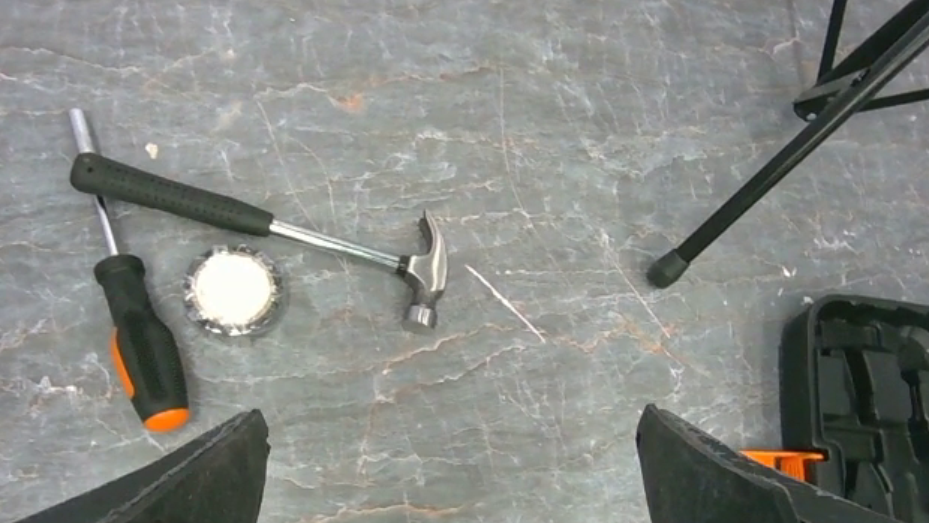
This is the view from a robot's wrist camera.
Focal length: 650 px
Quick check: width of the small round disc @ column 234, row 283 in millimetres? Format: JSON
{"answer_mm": 51}
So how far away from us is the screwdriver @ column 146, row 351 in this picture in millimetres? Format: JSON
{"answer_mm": 323}
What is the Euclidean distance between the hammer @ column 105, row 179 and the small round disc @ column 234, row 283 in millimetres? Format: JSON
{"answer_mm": 89}
